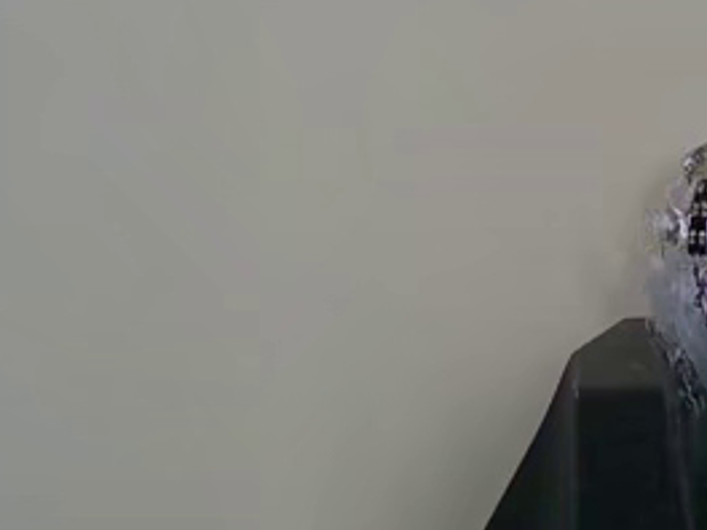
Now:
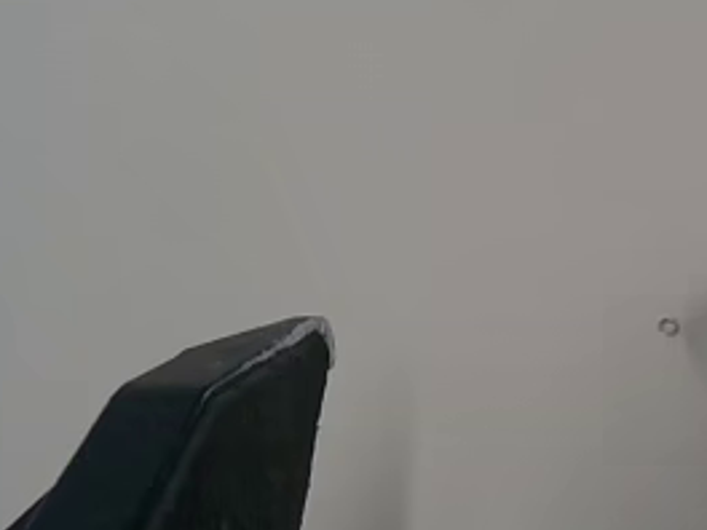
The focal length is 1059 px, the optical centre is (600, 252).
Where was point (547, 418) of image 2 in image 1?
out of view
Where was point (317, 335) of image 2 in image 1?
on the gripper
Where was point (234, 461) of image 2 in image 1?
on the gripper
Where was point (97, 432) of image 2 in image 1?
on the gripper
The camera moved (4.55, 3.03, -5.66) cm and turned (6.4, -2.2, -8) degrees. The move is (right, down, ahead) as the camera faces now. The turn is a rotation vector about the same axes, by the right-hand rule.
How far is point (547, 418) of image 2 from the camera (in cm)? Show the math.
Same point in image 1: out of view, so can't triangulate
Depth by eye ≈ 14.6 cm
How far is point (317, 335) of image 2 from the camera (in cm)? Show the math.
Same point in image 1: it moves with the camera, so can't triangulate
Depth by eye ≈ 10.1 cm
